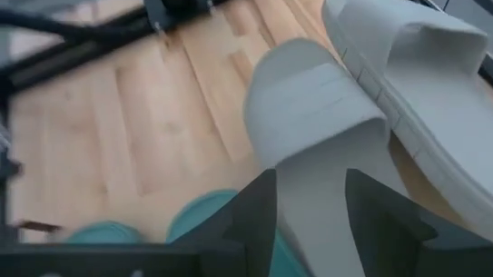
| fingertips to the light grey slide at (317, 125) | 9.2 centimeters. |
